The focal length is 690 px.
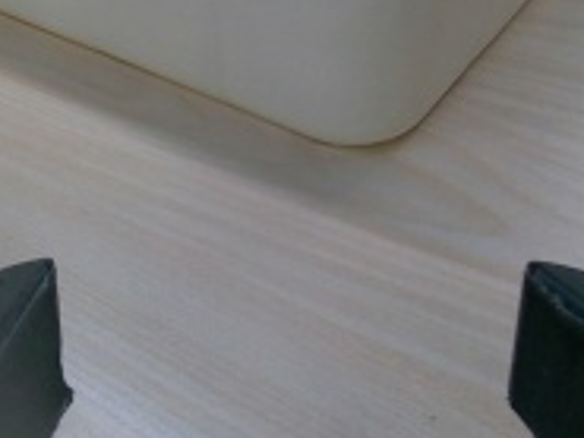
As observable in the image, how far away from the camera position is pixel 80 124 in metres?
0.218

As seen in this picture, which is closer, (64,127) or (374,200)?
(374,200)

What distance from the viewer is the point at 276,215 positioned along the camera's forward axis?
0.190 meters

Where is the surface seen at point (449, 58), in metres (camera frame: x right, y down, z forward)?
(0.045, -0.046, 0.206)

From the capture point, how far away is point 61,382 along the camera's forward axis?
0.100m

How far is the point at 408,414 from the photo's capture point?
148 millimetres

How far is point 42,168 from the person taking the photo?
0.203m

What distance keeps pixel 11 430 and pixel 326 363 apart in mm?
91

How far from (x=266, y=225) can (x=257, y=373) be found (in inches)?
1.86

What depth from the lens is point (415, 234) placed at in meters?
0.186

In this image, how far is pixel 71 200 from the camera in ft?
0.636

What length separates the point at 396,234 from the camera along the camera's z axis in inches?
7.33

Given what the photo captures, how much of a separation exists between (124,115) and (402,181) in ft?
0.300

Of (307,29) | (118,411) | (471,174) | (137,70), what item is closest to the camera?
(118,411)

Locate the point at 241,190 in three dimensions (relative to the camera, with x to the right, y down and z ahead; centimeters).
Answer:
(-1.5, -0.8, 19.8)

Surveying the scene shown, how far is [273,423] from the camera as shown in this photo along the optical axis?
14.5cm

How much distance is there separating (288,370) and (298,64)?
0.086 meters

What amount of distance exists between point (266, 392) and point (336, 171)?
7.7 centimetres

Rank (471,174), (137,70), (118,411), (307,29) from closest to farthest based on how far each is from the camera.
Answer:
(118,411), (307,29), (471,174), (137,70)

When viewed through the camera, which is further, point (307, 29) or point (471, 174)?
point (471, 174)

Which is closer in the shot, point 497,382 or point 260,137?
point 497,382

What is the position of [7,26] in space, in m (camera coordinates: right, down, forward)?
(-0.111, -0.075, 0.261)

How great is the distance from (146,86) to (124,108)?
0.014 metres
